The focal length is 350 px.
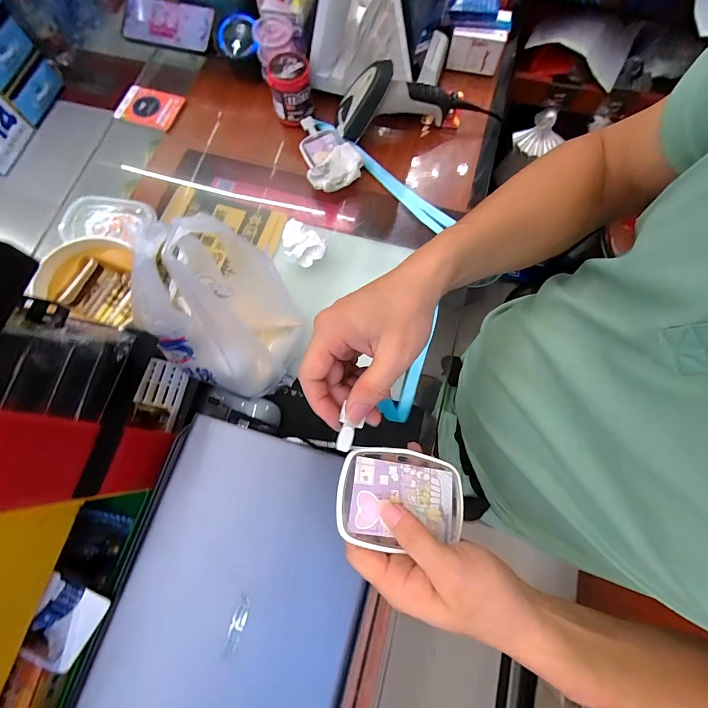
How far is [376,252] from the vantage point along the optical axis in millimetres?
558

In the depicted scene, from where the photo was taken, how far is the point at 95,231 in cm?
48.9

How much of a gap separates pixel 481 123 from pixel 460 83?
0.100 meters

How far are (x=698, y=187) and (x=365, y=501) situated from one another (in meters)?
0.285

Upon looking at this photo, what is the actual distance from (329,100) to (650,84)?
0.735 metres

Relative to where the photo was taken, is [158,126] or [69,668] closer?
[69,668]

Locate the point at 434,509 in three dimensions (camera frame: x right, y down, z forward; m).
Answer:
(0.064, 0.124, 0.278)

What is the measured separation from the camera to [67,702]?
0.324 metres

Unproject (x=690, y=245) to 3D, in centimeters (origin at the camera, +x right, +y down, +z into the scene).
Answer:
(18.0, -5.8, 18.7)

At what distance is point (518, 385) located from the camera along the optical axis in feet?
1.018

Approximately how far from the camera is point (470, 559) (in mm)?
227

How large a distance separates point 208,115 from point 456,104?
448 mm

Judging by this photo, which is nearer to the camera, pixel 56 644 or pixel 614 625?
pixel 614 625

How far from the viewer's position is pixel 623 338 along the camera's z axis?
0.222 meters

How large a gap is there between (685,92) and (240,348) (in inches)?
16.03

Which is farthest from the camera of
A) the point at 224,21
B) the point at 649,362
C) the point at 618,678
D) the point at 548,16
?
the point at 548,16

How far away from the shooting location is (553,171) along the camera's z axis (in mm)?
289

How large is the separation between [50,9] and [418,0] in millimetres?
2112

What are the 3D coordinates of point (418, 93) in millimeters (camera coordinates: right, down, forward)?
(98, -397, 532)

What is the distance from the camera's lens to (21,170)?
1.679m

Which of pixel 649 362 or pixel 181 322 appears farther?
pixel 181 322

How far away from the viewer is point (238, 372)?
1.296 ft

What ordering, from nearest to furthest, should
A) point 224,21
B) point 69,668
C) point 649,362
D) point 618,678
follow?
point 649,362, point 618,678, point 69,668, point 224,21
